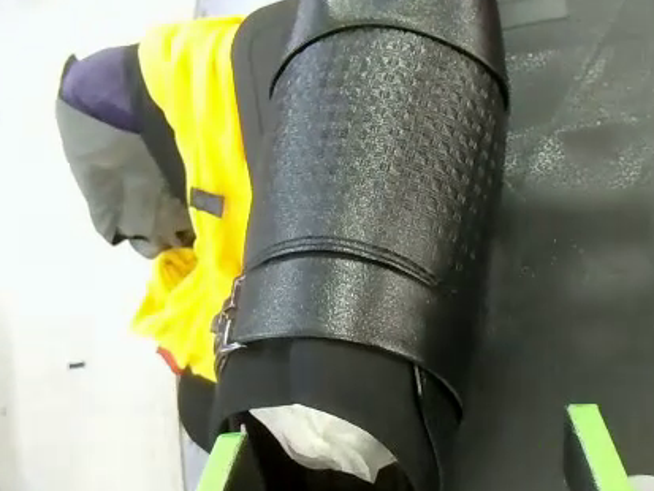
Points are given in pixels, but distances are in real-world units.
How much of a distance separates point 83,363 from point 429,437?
1803 mm

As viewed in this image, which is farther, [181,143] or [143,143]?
[143,143]

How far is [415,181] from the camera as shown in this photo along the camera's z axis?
150 mm

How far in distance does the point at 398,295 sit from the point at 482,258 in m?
0.035

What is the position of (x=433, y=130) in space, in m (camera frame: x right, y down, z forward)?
(0.029, -0.032, 0.156)

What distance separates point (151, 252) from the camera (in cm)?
86.1

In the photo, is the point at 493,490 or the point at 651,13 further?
the point at 493,490

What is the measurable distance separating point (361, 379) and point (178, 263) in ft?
2.460

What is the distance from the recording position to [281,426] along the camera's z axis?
0.565ft

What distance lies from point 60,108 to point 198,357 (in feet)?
1.347

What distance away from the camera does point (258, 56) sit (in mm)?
231

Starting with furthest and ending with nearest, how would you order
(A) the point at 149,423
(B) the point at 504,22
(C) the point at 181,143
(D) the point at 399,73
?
(A) the point at 149,423 > (C) the point at 181,143 > (B) the point at 504,22 > (D) the point at 399,73

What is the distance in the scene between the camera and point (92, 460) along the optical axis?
1655mm

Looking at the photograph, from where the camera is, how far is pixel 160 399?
1.541 metres

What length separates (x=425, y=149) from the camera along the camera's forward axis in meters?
0.154

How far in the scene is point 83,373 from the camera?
5.598 ft

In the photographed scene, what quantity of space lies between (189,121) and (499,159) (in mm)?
500

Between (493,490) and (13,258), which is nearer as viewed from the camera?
(493,490)

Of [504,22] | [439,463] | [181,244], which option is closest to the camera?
[439,463]

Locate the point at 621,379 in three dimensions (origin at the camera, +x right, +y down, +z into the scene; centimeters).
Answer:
(11.0, 5.0, 19.3)

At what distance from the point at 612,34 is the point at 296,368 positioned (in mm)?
157

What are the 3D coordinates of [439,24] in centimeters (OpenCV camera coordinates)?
(3.2, -6.7, 16.2)

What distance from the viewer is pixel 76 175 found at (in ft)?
2.378
